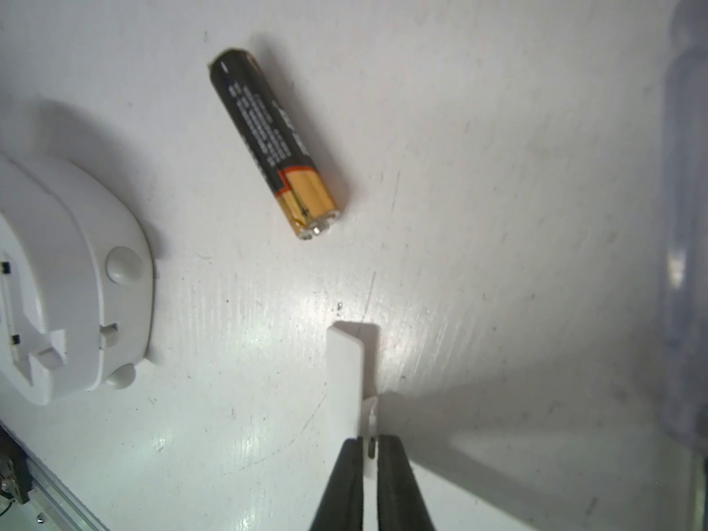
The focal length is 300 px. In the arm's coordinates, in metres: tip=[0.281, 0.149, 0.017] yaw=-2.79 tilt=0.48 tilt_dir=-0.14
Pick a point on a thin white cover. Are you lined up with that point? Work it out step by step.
Thin white cover: at (346, 364)
Spot straight below the gripper: (357, 437)
Gap right in the picture ≈ -0.004 m
Gap up in the picture ≈ 0.023 m
Picture right, in the arm's axes = (cos(yaw), sin(yaw)) = (cos(-2.79), sin(-2.79)) = (-0.939, -0.344)
Picture up, in the arm's axes = (-sin(yaw), cos(yaw)) = (0.344, -0.939)
Move = gap right × picture right + gap up × picture up = -0.004 × (-0.939, -0.344) + 0.023 × (0.344, -0.939) = (0.012, -0.020) m
Target = tip + move = (0.281, 0.149) + (0.012, -0.020) = (0.293, 0.129) m
Length of the move = √(0.012² + (-0.020)²) = 0.023 m
Lined up (within 0.02 m)? 0.023 ≥ 0.02, so no
